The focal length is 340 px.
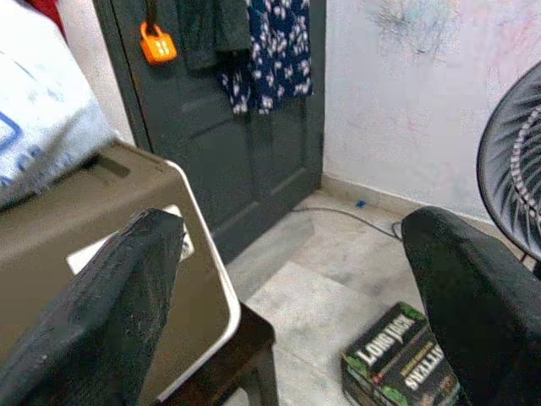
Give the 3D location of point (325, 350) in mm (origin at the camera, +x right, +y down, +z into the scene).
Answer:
(143, 390, 886)

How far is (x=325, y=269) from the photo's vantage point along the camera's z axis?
1110 millimetres

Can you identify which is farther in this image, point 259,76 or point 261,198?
point 261,198

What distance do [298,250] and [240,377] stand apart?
2.532ft

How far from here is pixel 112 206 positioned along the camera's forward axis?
0.896ft

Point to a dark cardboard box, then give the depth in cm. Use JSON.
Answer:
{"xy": [398, 355], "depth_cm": 71.2}

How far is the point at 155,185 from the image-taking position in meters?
0.29

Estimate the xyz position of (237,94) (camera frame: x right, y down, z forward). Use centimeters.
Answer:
(-8.8, -28.3, 92.2)

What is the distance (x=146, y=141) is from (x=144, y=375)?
0.77m

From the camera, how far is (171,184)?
0.989 feet

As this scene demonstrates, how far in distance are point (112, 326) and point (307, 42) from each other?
107.4 cm

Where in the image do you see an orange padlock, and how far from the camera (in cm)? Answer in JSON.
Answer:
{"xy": [157, 45], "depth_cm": 70.7}

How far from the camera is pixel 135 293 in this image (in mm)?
69

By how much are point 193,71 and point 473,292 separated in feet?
2.82

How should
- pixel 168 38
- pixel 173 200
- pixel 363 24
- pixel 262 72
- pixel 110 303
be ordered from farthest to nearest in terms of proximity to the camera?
pixel 363 24
pixel 262 72
pixel 168 38
pixel 173 200
pixel 110 303

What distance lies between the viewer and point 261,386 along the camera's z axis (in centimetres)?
52.1

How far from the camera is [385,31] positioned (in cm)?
108.8

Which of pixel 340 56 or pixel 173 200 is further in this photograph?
pixel 340 56

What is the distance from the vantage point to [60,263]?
9.84 inches

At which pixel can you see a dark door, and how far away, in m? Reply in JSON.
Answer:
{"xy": [227, 152], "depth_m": 1.002}
